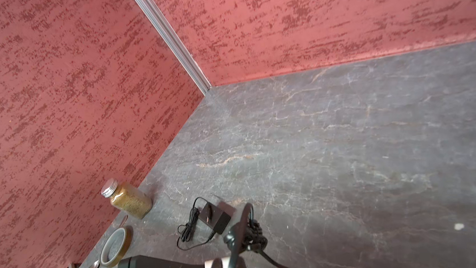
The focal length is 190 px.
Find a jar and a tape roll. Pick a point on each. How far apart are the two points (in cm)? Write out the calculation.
Jar: pixel (128, 199), depth ~ 46.9 cm
Tape roll: pixel (109, 263), depth ~ 45.3 cm
Difference in the image plane ~ 14.4 cm
Depth difference = 46.9 - 45.3 = 1.6 cm
Distance = sqrt(difference in the image plane**2 + depth difference**2) = sqrt(14.4**2 + 1.6**2) = 14.5 cm
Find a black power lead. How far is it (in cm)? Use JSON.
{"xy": [185, 236], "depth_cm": 36.8}
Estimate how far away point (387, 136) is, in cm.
27.7
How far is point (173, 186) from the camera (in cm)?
51.4
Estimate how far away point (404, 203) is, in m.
0.223
